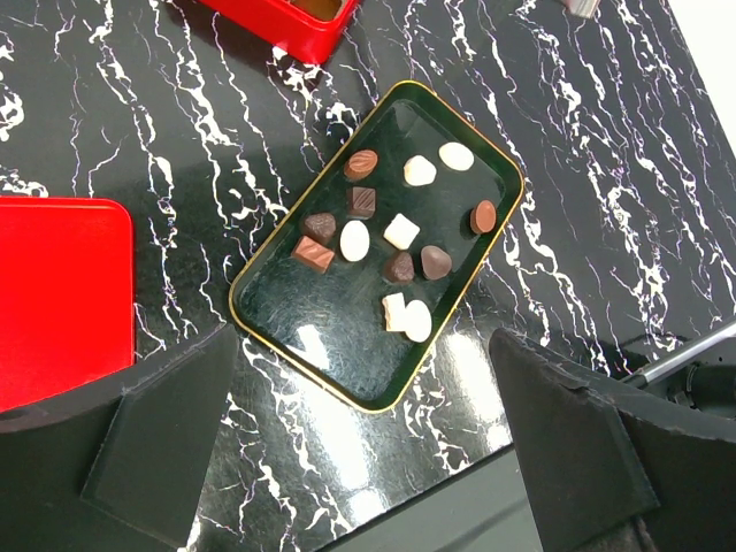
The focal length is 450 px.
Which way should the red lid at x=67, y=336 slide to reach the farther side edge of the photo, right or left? Right
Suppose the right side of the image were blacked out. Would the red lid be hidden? No
